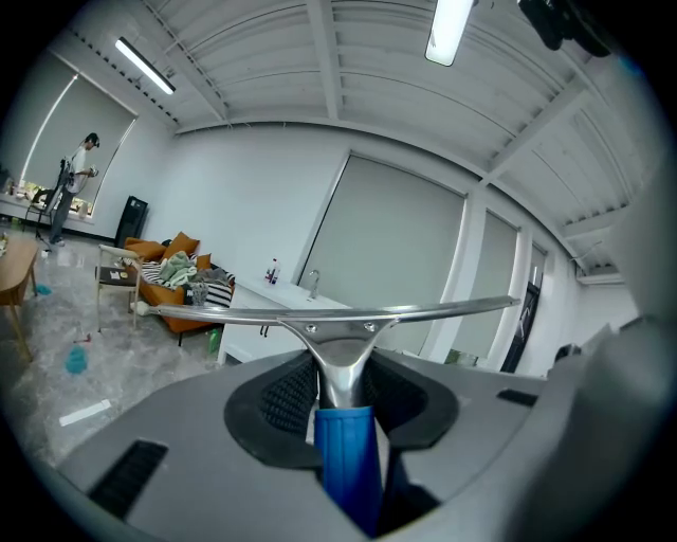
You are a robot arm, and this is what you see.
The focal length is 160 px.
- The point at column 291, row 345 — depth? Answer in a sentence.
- The estimated depth of the point at column 291, row 345 from the camera is 3.4 ft.
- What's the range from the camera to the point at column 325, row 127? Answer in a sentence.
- The camera sees the point at column 325, row 127 at a depth of 5.5 ft.
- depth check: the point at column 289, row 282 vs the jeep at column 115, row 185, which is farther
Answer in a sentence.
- I don't see the jeep anywhere in the frame.
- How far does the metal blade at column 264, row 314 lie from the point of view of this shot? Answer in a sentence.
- Along the camera's viewing axis, the metal blade at column 264, row 314 is 0.4 ft out.
